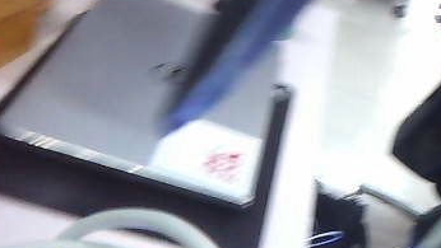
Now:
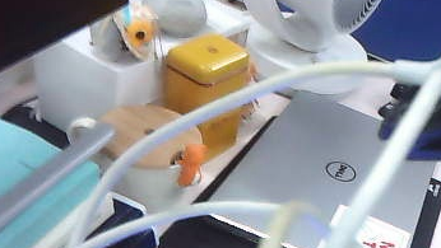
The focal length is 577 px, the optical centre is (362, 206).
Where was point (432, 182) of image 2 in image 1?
[276, 87]
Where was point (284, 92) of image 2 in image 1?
out of view
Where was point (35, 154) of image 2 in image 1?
out of view
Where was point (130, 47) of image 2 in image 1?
out of view
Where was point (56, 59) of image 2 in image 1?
out of view
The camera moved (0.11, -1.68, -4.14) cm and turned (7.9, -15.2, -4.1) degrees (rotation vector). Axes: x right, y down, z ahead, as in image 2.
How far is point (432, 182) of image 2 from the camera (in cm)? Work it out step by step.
Match in image 1: (276, 87)
Lens distortion: small
Without the rotation = (276, 87) rotated by (-7.9, 15.2, 4.1) degrees = (436, 168)
Parallax in y = 168 - 182 = -14 px
Pixels from centre = 168 - 206 = -38 px
Depth = (focal length * move down - pixels from centre * move ahead) / parallax = (577 * (-1.68) - (-38) * (-4.14)) / (-14) = (-969.36 - 157.32) / (-14) = -1126.68 / (-14) = 80.5 cm
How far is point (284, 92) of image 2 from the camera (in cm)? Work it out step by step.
Match in image 1: out of view, so can't triangulate
Depth: about 85.5 cm
